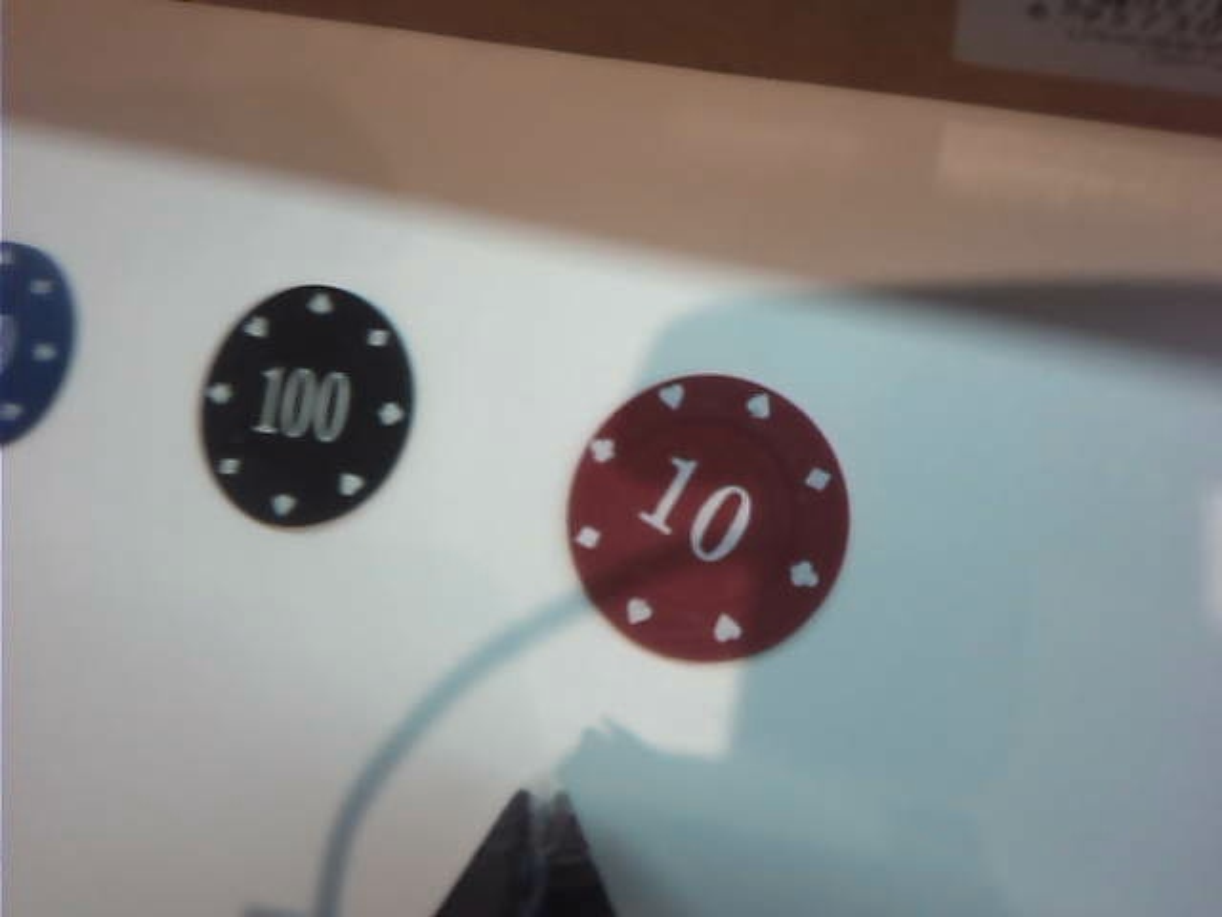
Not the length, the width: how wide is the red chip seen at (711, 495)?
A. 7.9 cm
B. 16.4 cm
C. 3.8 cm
C. 3.8 cm

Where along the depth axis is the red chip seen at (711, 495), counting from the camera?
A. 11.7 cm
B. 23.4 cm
A. 11.7 cm

